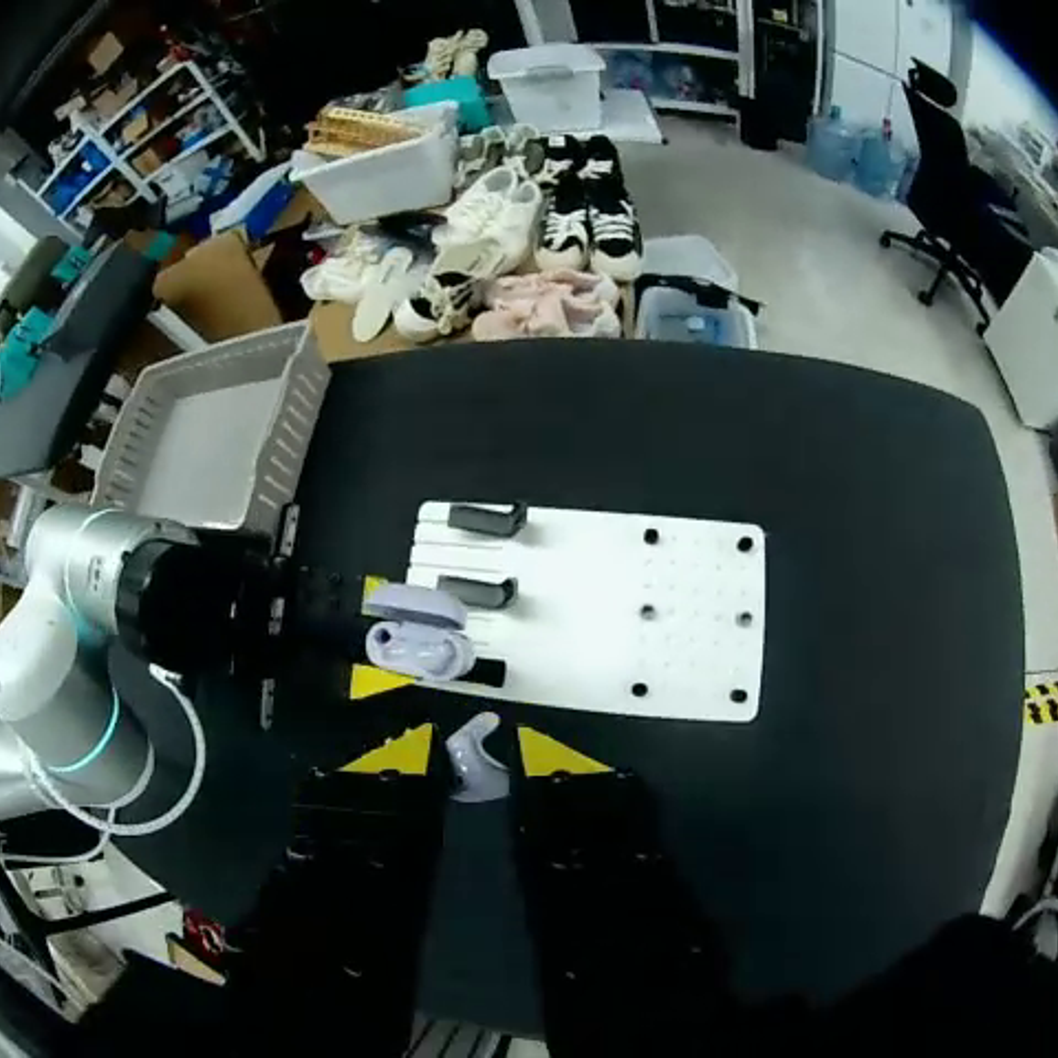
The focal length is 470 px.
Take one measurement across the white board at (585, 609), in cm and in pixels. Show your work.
Real size ≈ 15.9 cm
Edges: (578, 709), (593, 511)
Size in the image = sqrt((593 - 578)^2 + (709 - 511)^2) = 199 px
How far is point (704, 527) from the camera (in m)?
0.346
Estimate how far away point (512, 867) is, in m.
0.318
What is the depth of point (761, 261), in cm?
126.3
